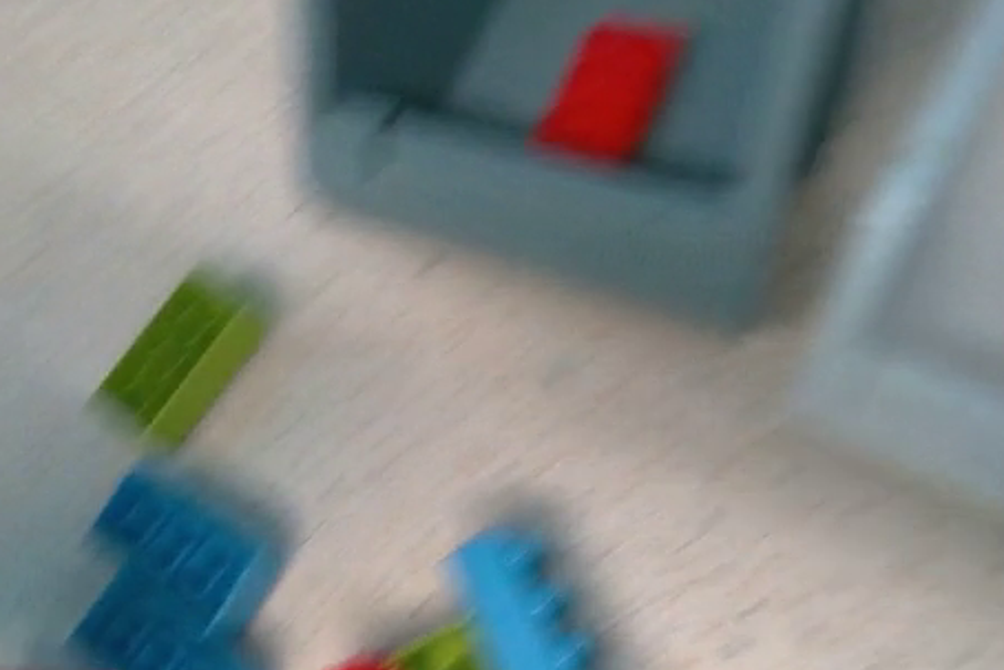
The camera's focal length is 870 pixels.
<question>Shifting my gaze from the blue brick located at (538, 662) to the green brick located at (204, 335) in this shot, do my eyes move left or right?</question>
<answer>left</answer>
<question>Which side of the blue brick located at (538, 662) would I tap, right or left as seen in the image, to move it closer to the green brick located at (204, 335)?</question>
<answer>right</answer>
